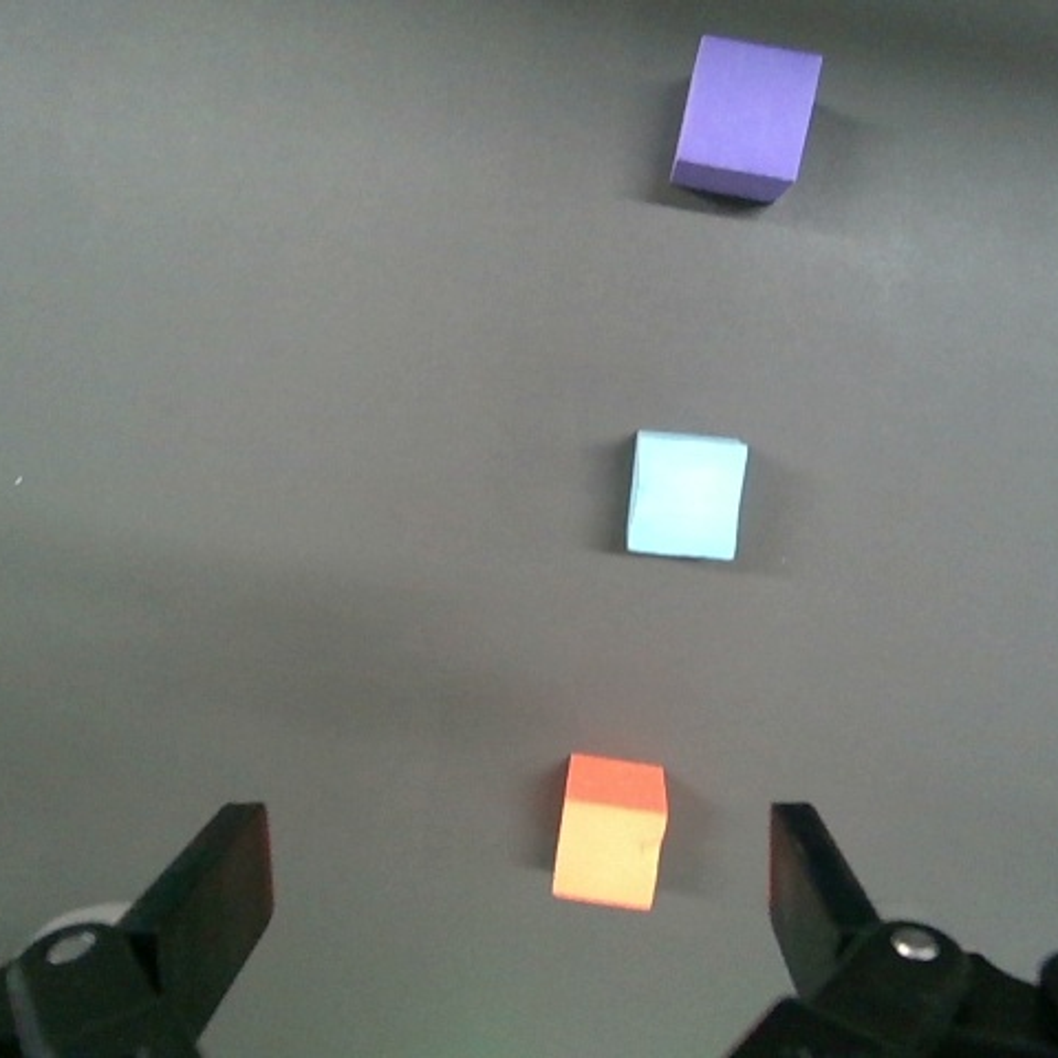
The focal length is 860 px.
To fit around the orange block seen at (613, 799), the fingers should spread 2.4 inches.
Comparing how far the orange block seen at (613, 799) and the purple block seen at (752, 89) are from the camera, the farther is the orange block.
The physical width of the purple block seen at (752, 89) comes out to 2.4 inches.
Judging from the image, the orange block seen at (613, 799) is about 3.3 inches long.
